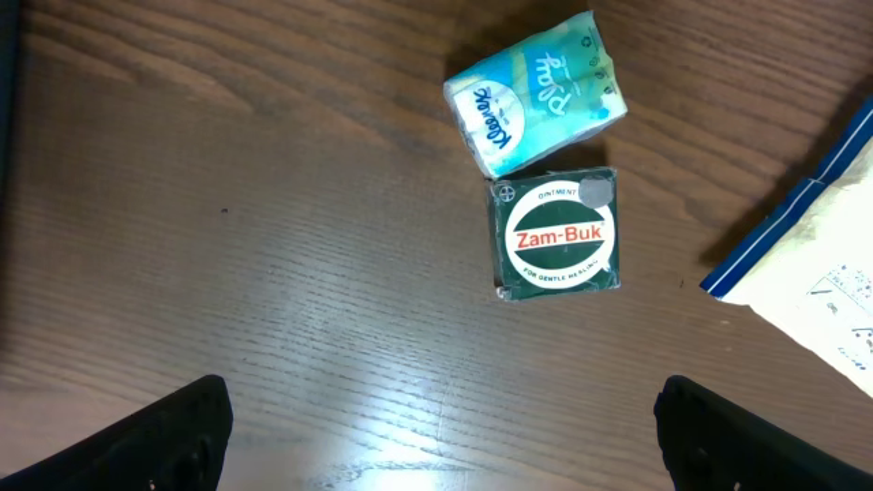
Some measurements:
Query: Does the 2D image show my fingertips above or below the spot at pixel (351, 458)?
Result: Above.
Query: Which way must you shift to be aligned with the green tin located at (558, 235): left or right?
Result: Right.
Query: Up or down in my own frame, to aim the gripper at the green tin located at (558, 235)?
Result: Down.
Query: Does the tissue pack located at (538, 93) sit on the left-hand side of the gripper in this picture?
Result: No.
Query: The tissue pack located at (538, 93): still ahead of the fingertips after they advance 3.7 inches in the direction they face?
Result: Yes.
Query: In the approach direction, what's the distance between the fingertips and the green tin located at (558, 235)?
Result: Roughly 13.3 centimeters.
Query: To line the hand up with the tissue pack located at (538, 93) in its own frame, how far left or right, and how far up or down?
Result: 4.5 centimeters right, then 4.6 centimeters up.
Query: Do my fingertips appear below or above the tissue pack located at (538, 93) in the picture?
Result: Below.
